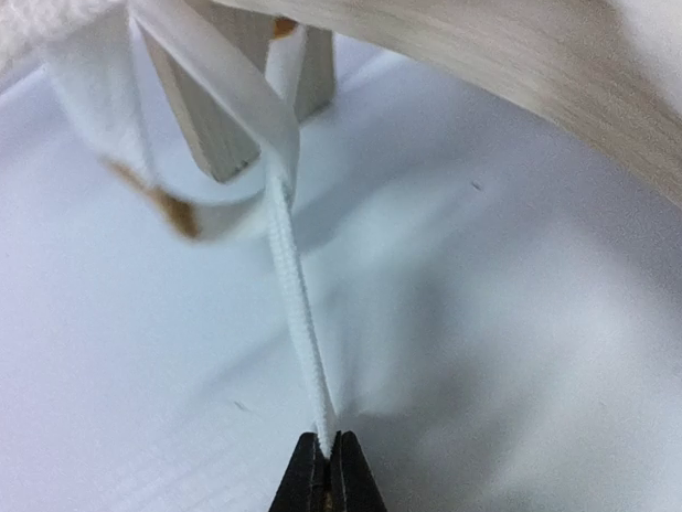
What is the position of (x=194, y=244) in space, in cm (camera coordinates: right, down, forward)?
(-5.4, -0.4, 13.4)

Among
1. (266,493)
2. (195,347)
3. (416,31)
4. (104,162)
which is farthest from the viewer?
(104,162)

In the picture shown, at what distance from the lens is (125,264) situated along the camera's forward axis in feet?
0.434

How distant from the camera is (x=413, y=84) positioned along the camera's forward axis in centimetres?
18.4

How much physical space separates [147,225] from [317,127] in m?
0.087

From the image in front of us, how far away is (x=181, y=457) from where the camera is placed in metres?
0.096

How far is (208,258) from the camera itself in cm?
13.2

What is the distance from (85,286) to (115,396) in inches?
1.93

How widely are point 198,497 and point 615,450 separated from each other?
131mm

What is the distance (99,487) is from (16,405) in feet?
0.171

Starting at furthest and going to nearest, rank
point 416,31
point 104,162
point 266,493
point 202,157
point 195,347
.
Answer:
point 104,162 → point 202,157 → point 195,347 → point 266,493 → point 416,31

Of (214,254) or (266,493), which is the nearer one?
(266,493)

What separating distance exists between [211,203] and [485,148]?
0.120 m

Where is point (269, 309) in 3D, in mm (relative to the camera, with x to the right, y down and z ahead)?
(-23, 17, 121)

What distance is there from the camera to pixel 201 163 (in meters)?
0.145

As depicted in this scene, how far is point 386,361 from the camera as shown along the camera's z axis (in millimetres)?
111

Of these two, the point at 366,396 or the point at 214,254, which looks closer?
the point at 366,396

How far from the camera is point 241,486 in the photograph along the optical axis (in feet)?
0.303

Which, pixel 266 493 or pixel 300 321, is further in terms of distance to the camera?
pixel 300 321

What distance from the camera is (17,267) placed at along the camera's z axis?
0.133m

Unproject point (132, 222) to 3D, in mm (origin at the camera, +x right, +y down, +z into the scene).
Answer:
(-87, -14, 143)

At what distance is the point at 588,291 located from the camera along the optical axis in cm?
12.0
